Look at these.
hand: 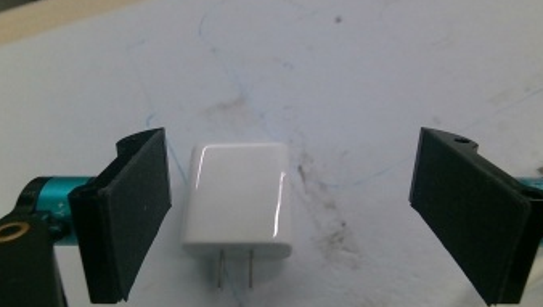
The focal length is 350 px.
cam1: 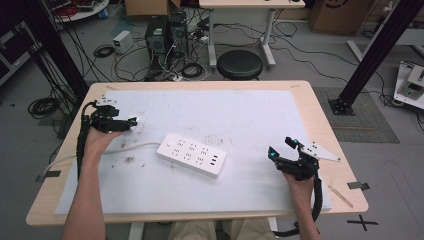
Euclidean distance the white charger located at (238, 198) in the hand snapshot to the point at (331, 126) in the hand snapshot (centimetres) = 8
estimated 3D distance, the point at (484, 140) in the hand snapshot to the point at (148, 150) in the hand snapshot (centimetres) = 18
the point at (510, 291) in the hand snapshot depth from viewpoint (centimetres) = 8
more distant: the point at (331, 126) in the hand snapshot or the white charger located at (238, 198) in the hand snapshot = point at (331, 126) in the hand snapshot
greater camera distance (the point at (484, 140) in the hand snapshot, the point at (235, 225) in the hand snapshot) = point at (484, 140) in the hand snapshot
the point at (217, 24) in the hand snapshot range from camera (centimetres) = 25
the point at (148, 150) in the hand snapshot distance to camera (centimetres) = 9
